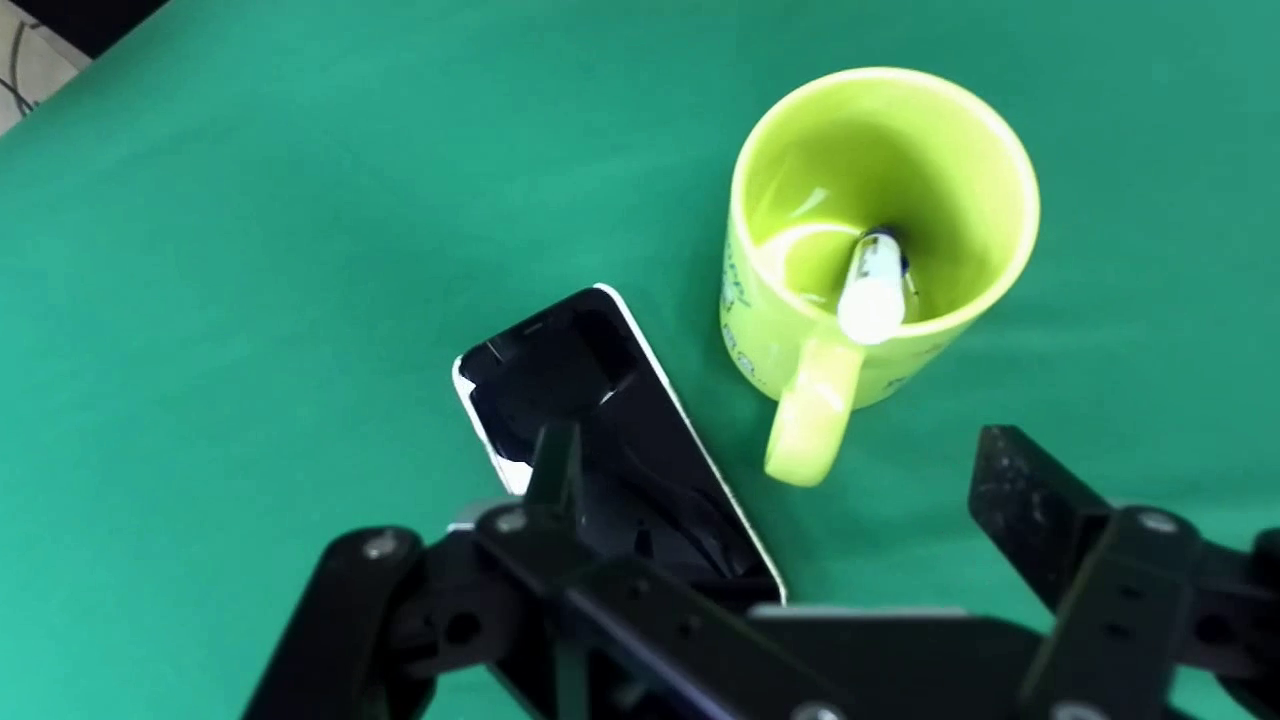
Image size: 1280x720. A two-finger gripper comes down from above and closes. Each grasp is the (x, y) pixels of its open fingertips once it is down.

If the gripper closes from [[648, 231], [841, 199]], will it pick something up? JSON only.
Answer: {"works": true}

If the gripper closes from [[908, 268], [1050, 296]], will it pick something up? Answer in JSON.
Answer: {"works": true}

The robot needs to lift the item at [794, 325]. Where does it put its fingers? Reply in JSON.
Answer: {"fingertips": [[703, 297], [987, 363]]}

